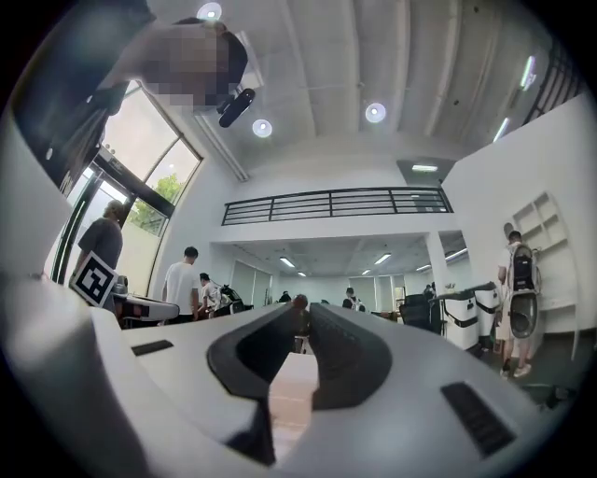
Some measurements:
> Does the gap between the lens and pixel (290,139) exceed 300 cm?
yep
